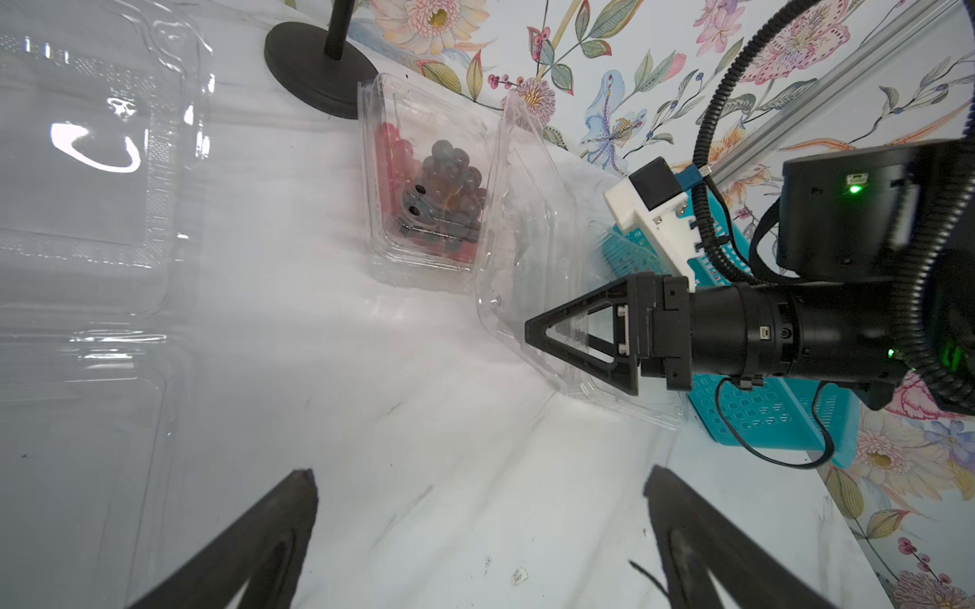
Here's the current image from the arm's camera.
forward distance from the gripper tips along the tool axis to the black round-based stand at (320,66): 31.7 cm.
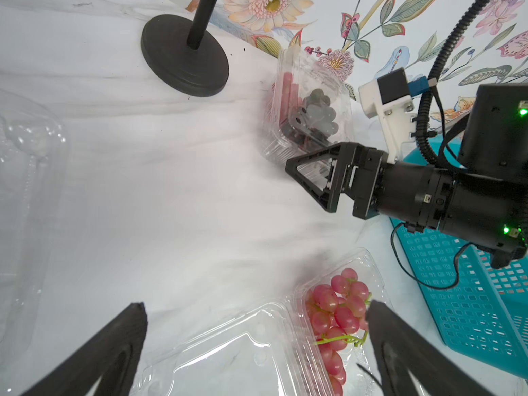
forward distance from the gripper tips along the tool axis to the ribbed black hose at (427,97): 16.2 cm.
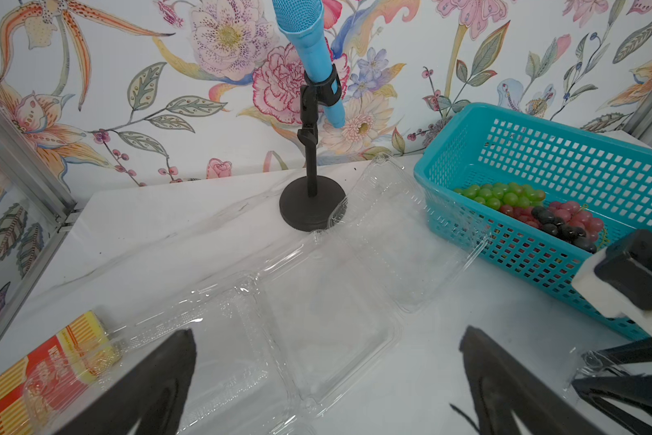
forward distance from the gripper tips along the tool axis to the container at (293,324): 16.0 cm.
